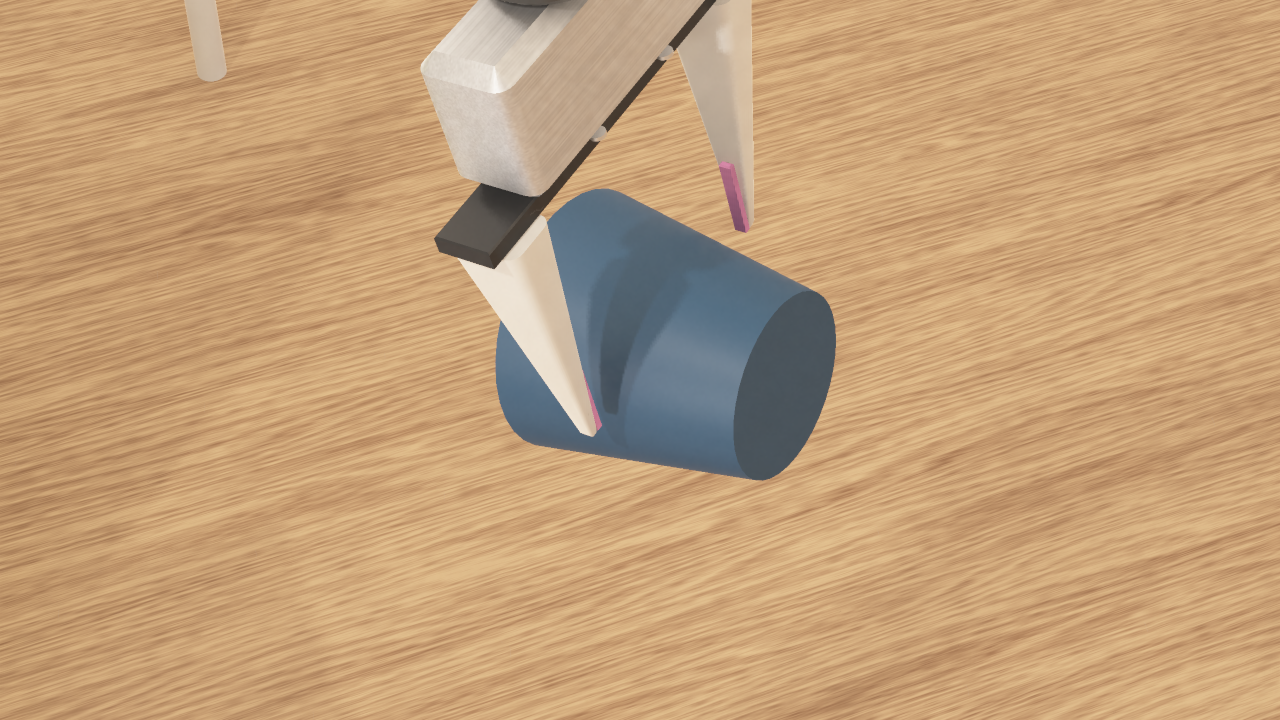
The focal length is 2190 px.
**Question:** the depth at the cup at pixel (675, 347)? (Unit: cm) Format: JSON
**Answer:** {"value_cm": 63.4}

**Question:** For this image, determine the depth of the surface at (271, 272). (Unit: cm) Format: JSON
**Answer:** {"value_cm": 192.2}

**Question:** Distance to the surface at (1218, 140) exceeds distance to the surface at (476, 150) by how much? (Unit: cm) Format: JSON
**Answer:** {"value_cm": 150.0}

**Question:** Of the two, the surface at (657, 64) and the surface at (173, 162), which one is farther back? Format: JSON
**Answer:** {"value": "surface at (173, 162)"}

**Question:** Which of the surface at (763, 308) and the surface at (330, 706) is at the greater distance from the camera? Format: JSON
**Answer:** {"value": "surface at (330, 706)"}

